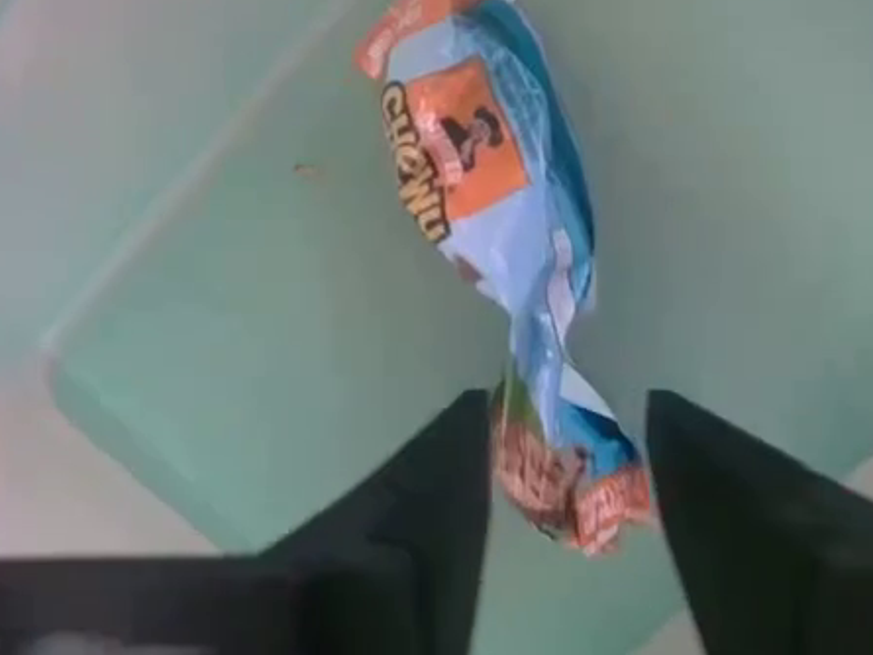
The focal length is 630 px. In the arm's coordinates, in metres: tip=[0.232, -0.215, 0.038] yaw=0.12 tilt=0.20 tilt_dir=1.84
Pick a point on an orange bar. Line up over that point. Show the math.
Orange bar: at (479, 155)
Going straight down, the gripper lands at: (565, 420)
Error right in the picture ≈ -0.015 m
Error up in the picture ≈ 0.047 m
Picture right, in the arm's axes = (cos(yaw), sin(yaw)) = (cos(0.12), sin(0.12)) = (0.993, 0.120)
Picture up, in the arm's axes = (-sin(yaw), cos(yaw)) = (-0.120, 0.993)
Move = error right * picture right + error up * picture up = -0.015 * (0.993, 0.120) + 0.047 * (-0.120, 0.993) = (-0.021, 0.045) m
New position = tip + move = (0.232, -0.215) + (-0.021, 0.045) = (0.211, -0.170) m
Length of the move = sqrt((-0.021)^2 + 0.045^2) = 0.050 m
Already lined up (within 0.02 m)? 0.050 >= 0.02, so no
